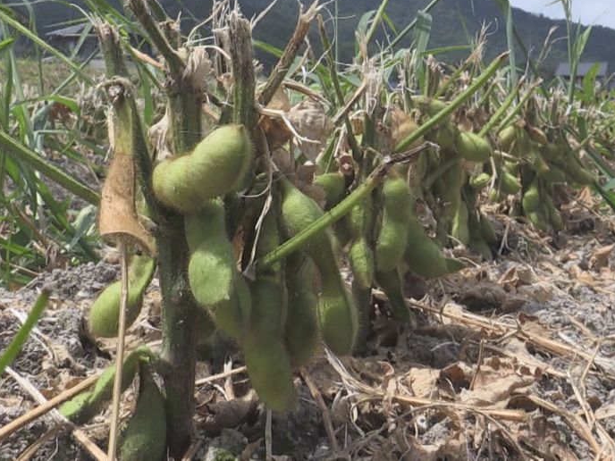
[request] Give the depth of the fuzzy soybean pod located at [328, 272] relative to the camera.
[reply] Roughly 0.375 m
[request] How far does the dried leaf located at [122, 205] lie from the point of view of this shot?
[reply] Roughly 0.338 m
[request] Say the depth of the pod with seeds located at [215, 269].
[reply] Roughly 0.325 m
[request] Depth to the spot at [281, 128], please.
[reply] Roughly 0.371 m
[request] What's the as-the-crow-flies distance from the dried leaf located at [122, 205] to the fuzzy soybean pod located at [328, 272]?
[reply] Roughly 0.077 m
